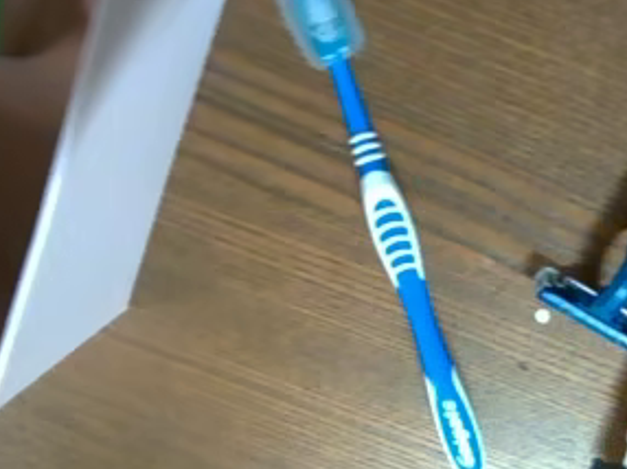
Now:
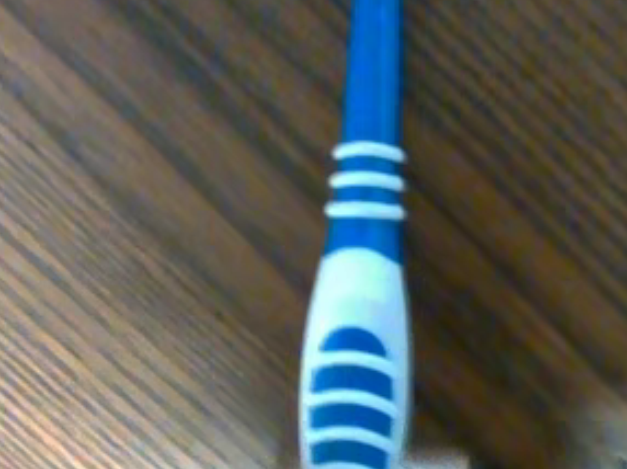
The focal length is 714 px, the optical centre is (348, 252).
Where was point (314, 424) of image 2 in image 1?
[381, 240]
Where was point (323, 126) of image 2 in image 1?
[343, 134]
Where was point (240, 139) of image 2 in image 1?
[311, 151]
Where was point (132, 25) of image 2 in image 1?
[254, 123]
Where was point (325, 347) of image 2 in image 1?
[374, 211]
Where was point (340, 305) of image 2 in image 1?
[374, 194]
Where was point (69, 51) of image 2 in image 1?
[233, 143]
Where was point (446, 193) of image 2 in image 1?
[396, 141]
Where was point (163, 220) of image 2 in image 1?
[293, 193]
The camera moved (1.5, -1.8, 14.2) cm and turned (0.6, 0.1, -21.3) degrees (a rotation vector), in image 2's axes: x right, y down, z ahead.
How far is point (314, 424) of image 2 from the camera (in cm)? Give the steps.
In image 1: (381, 240)
Lens distortion: small
Corrected for the turn = (381, 240) rotated by (-0.6, -0.1, 21.3) degrees = (381, 260)
Shift in y = 260 − 424 = -164 px
Pixels from centre = 260 − 252 = 8 px
Depth = (focal length × move down − pixels from centre × move ahead) / shift = (714 × (-1.8) − 8 × 14.2) / (-164) = (-1285.2 − 113.6) / (-164) = -1398.8 / (-164) = 8.5 cm
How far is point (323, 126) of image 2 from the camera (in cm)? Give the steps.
In image 1: (343, 134)
Lens distortion: small
Corrected for the turn = (343, 134) rotated by (-0.6, -0.1, 21.3) degrees = (384, 148)
Shift in x = 384 − 323 = 61 px
Pixels from centre = 384 − 348 = 36 px
Depth = (focal length × move right − pixels from centre × move ahead) / shift = (714 × 1.5 − 36 × 14.2) / 61 = (1071 − 511.2) / 61 = 559.8 / 61 = 9.2 cm
